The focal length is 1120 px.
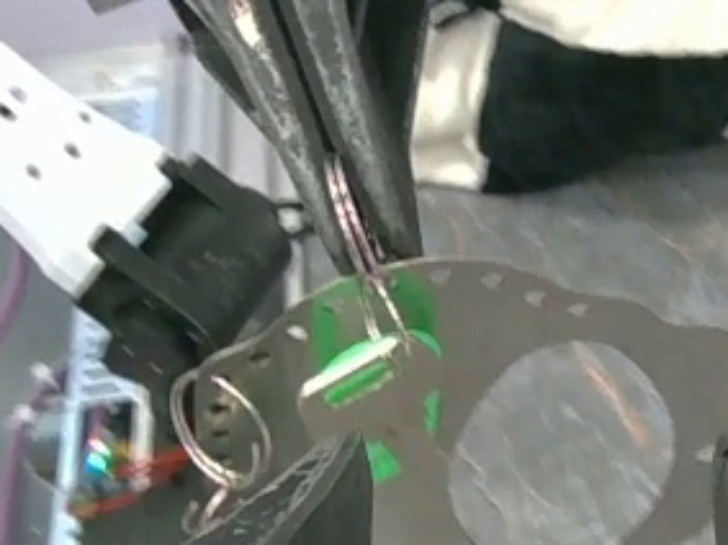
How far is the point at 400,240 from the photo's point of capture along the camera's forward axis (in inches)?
7.13

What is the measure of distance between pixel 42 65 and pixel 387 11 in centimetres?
64.9

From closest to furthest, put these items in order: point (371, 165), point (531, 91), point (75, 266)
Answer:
point (371, 165) → point (75, 266) → point (531, 91)

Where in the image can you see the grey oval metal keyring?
(703, 386)

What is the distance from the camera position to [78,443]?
0.60m

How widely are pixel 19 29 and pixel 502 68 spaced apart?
37.4cm

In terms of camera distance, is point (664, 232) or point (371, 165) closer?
point (371, 165)

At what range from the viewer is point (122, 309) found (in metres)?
0.49

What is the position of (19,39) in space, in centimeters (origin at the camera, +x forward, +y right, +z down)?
(82.8, -23.2, -16.0)

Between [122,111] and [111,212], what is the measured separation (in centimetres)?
30.4

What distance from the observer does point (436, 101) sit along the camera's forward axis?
66.0cm

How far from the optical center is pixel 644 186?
0.67 m

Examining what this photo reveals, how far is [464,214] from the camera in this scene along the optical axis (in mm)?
674

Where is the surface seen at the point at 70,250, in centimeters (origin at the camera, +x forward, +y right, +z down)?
(48.5, -11.7, -0.8)

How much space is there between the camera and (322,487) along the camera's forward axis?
122mm

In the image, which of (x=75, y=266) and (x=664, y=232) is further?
(x=664, y=232)

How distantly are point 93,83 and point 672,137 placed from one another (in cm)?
39.9

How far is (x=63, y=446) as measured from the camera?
60.4 centimetres
